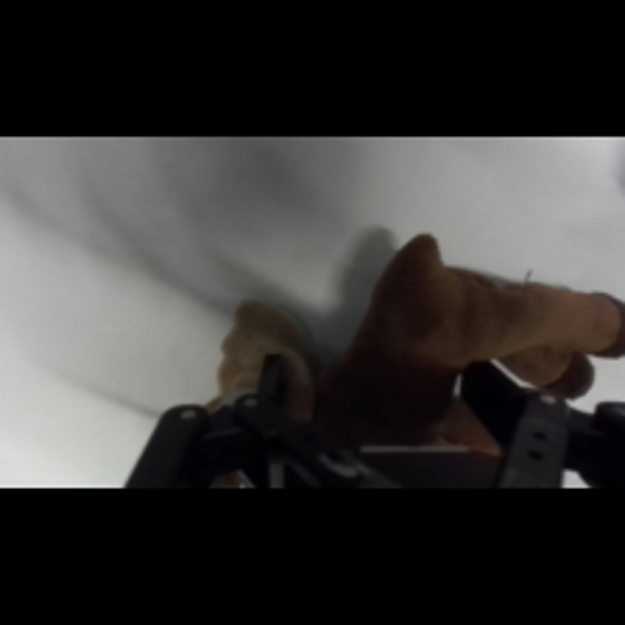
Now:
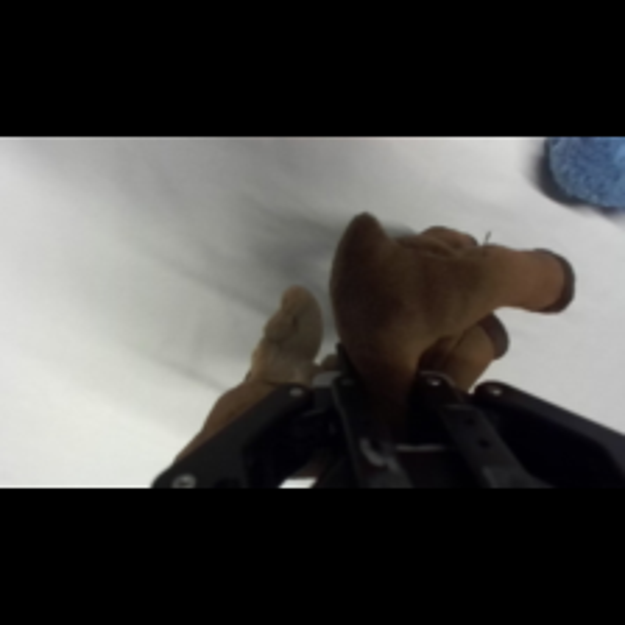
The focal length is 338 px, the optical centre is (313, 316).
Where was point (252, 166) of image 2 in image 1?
[209, 174]
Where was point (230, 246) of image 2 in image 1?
[181, 298]
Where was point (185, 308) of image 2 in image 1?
[118, 389]
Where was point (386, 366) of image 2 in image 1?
moved
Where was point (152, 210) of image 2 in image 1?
[54, 247]
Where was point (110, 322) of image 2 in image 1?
[5, 412]
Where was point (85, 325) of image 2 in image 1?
out of view
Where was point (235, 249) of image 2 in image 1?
[190, 302]
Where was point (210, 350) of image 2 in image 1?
hidden
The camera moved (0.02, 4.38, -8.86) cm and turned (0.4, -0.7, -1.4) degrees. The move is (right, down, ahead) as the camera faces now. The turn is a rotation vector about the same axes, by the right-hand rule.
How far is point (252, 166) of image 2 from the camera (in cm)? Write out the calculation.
Same point in image 1: (209, 174)
Lens distortion: small
Without the rotation = (209, 174) rotated by (-0.4, 0.7, 1.4) degrees = (217, 175)
Disparity in x = 217 - 252 = -35 px
Pixels from centre = 217 - 313 = -96 px
Depth = (focal length * move right - pixels from centre * move ahead) / disparity = (338 * 0.02 - (-96) * (-8.86)) / (-35) = (6.76 - 850.56) / (-35) = -843.8 / (-35) = 24.1 cm
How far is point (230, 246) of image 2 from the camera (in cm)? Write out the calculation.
Same point in image 1: (181, 298)
Lens distortion: small
Without the rotation = (181, 298) rotated by (-0.4, 0.7, 1.4) degrees = (186, 297)
Disparity in y = 297 - 246 = 51 px
Pixels from centre = 297 - 316 = -19 px
Depth = (focal length * move down - pixels from centre * move ahead) / disparity = (338 * 4.38 - (-19) * (-8.86)) / 51 = (1480.44 - 168.34) / 51 = 1312.1 / 51 = 25.7 cm
